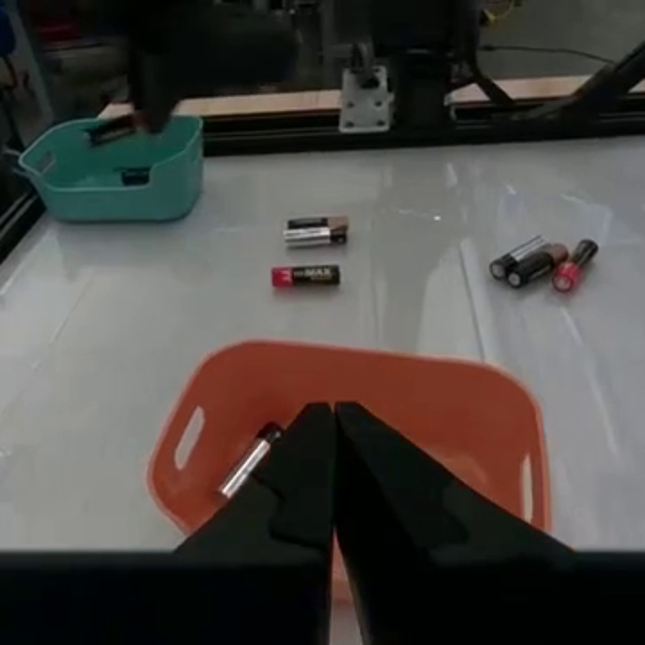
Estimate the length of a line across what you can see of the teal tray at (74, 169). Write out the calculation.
True span ~ 15.7 cm
Edges: (20, 169), (201, 169)
Span in the image = 201 - 20 = 181 px
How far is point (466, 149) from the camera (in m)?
0.549
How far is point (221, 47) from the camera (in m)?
0.282
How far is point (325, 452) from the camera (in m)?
0.082
